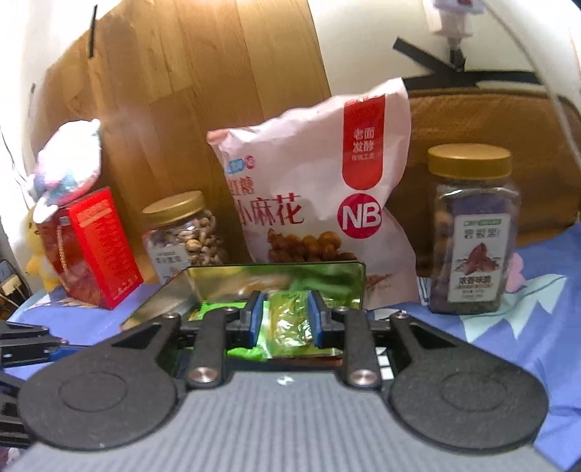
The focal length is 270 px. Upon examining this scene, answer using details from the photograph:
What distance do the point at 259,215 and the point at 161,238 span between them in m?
0.141

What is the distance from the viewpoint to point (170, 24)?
10.82 inches

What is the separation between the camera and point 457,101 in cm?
23.0

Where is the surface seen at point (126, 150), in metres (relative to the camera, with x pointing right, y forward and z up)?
(-0.276, 0.395, 0.145)

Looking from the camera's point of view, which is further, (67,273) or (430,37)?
(67,273)

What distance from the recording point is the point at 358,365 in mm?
61

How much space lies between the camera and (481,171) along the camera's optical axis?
0.179 meters

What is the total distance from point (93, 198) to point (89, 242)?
74 mm

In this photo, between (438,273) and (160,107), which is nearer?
(438,273)

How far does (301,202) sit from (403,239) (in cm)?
11.3

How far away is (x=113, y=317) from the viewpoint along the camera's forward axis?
35.6 cm

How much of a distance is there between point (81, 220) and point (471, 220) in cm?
51.4

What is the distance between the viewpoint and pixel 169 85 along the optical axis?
1.061 ft

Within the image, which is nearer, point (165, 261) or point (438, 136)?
point (438, 136)

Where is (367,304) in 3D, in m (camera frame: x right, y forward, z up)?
(0.092, 0.284, -0.079)

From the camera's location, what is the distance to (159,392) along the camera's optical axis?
0.152 feet

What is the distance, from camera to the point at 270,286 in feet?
0.916
